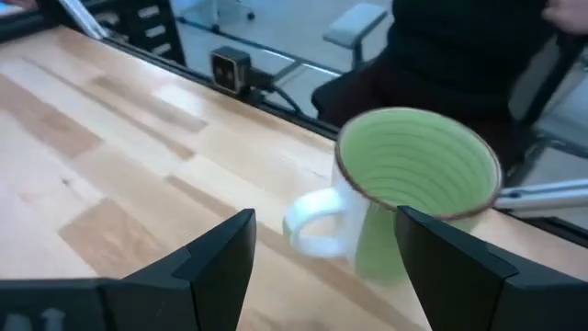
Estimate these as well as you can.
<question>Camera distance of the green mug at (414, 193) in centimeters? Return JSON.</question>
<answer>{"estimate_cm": 19.9}</answer>
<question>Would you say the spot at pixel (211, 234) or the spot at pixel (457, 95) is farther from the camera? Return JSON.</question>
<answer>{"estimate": "spot at pixel (457, 95)"}</answer>
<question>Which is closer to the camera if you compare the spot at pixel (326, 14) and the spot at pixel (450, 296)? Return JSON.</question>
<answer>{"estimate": "spot at pixel (450, 296)"}</answer>
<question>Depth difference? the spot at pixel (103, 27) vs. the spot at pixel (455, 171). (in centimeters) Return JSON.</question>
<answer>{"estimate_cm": 39.6}</answer>
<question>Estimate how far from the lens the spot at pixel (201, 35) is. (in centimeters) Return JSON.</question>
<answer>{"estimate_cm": 263.7}</answer>
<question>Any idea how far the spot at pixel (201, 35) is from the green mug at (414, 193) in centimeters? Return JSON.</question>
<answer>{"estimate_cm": 287.2}</answer>
